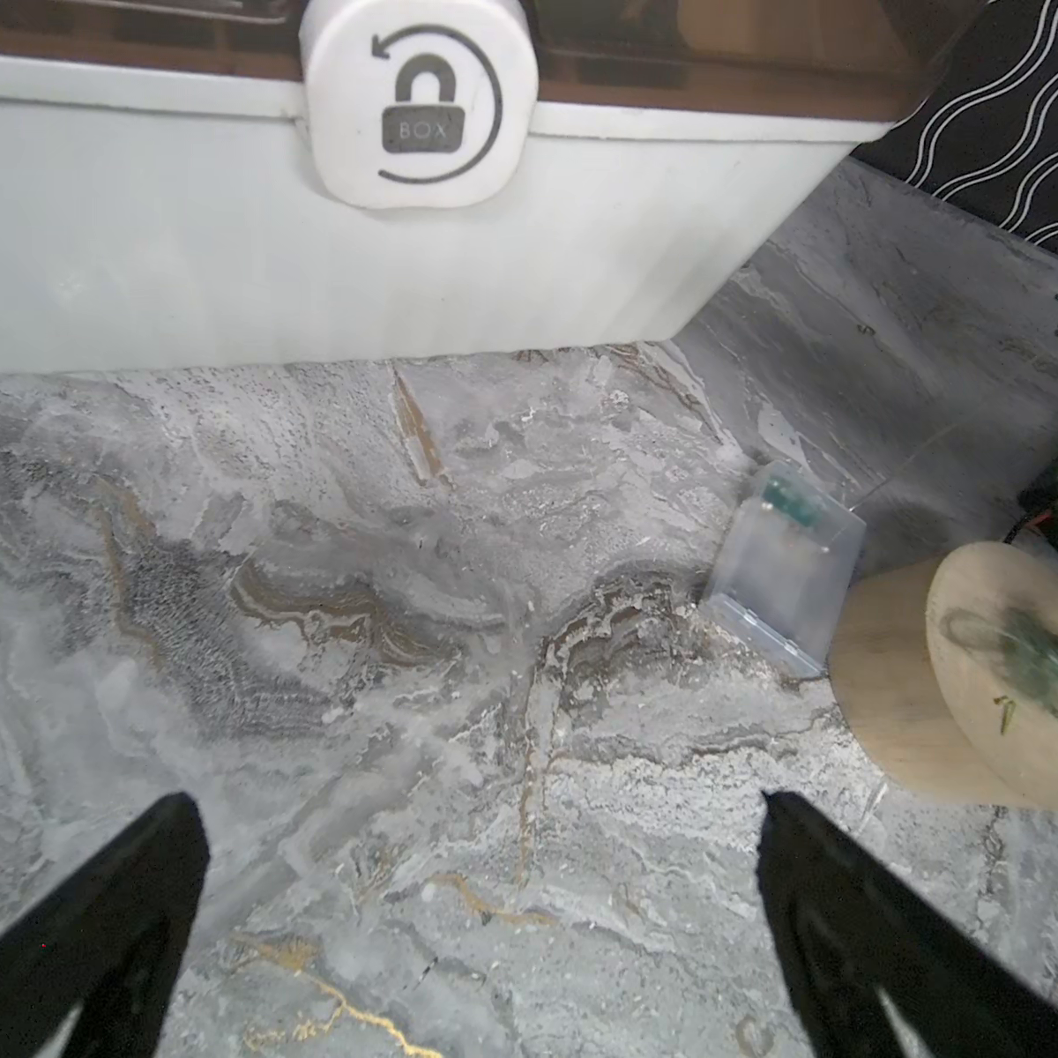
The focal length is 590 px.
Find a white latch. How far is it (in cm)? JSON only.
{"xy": [418, 71], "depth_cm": 12.2}
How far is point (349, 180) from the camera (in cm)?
14.1
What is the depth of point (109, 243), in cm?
16.5
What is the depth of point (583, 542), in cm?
25.7
